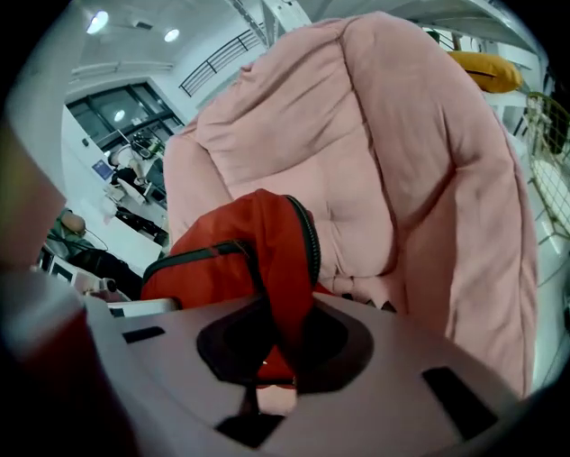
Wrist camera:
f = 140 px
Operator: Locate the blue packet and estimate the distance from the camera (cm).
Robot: There isn't a blue packet in this view.
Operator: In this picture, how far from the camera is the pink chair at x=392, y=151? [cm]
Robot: That's 15.6 centimetres.
